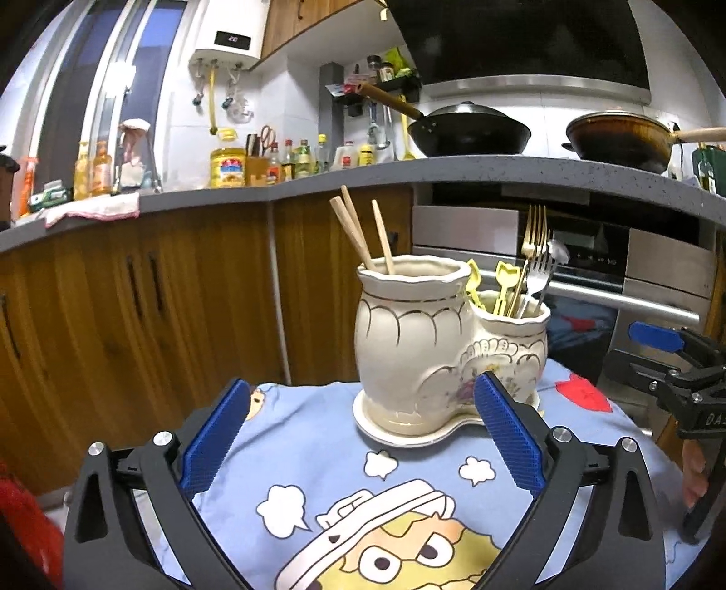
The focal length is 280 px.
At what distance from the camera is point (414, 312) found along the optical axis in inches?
6.88

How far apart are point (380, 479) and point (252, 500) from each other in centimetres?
10.1

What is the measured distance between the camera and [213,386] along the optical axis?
722 mm

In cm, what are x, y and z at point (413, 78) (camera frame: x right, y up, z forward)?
(19.8, 86.8, 83.2)

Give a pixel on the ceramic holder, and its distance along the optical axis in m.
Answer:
[436,345], 0.175 m

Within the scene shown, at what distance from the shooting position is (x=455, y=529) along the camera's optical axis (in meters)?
0.134

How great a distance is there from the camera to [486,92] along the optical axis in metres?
0.758

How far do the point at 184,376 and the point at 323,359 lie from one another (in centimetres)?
41.2

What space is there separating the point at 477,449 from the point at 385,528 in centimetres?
11.0

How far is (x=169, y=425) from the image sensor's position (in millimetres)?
605

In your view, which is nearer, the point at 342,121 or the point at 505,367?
the point at 505,367

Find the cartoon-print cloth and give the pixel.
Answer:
(345, 513)

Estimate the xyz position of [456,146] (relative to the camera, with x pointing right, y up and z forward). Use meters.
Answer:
(0.235, 0.386, 0.603)

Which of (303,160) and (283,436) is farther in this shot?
(303,160)

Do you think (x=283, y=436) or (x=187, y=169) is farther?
(x=187, y=169)

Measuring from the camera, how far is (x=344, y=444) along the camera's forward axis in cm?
22.0

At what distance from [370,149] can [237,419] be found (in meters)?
1.213

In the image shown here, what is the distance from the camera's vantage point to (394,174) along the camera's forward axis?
46.9 cm

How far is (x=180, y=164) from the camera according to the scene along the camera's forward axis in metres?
0.927
